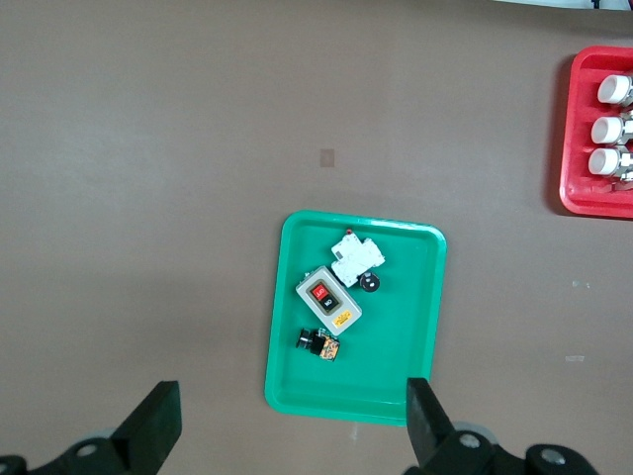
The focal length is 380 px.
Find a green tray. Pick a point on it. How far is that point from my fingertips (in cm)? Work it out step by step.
Where the fingertips would meet: pixel (295, 386), depth ≈ 16.4 cm
Green tray: pixel (388, 345), depth ≈ 64.0 cm
Forward = object depth - fingertip depth = 64.0 - 16.4 = 47.6 cm
Right of the fingertips ≈ 12.5 cm
Down from the fingertips ≈ 11.1 cm
Straight-line distance = sqrt(forward^2 + right^2 + down^2) = sqrt(47.6^2 + 12.5^2 + 11.1^2) = 50.5 cm
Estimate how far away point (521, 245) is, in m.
0.637
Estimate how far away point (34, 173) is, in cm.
62.0
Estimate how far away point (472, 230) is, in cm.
63.4
